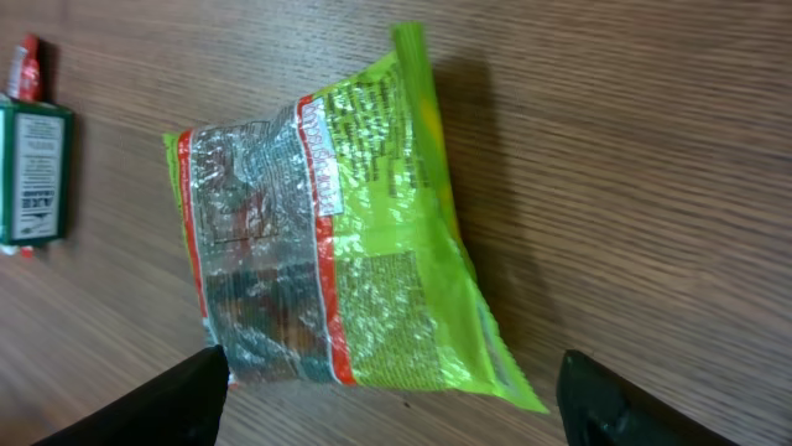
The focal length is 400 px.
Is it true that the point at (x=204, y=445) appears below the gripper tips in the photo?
yes
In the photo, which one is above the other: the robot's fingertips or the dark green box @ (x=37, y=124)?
the dark green box @ (x=37, y=124)
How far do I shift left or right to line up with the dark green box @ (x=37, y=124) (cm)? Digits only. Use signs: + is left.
22
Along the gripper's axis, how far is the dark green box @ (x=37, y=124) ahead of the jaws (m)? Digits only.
0.18
